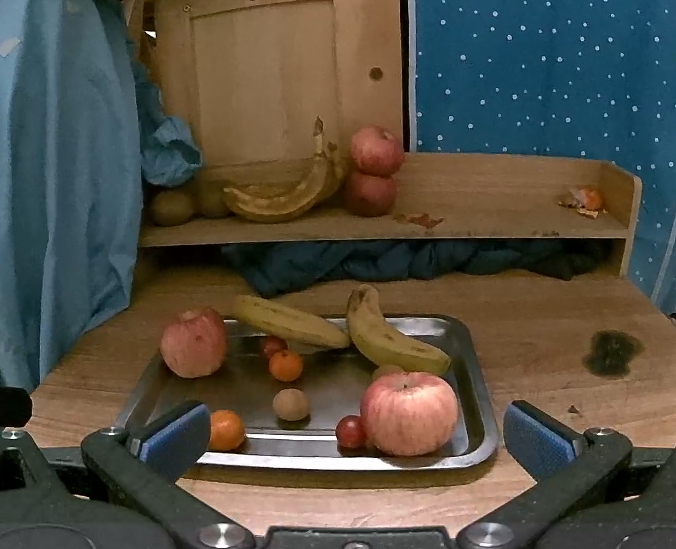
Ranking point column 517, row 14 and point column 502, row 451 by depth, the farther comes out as point column 517, row 14.
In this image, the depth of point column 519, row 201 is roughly sixty centimetres.
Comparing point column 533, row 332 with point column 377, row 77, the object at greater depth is point column 377, row 77.
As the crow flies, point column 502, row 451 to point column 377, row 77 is forty-eight centimetres.
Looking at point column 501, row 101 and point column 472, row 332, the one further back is point column 501, row 101.
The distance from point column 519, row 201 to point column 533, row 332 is twenty-three centimetres.
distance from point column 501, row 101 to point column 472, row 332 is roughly thirty-three centimetres
